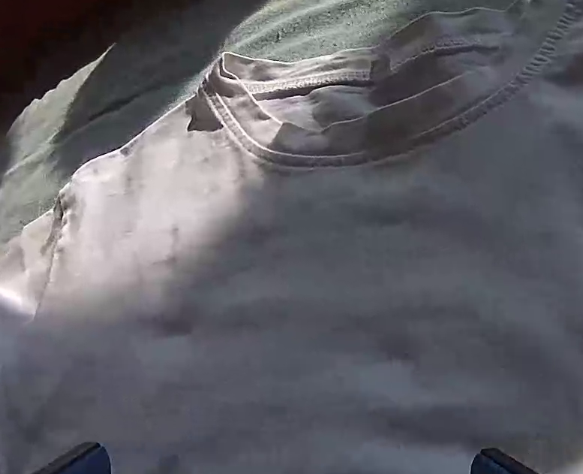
camera depth of the spot at 22,131	51.5 cm
closer one (the spot at 428,255, the spot at 10,193)	the spot at 428,255
depth at the spot at 557,185	17.9 cm
the spot at 6,198 depth	45.0 cm
the spot at 318,210 vs the spot at 100,271 farther	the spot at 100,271
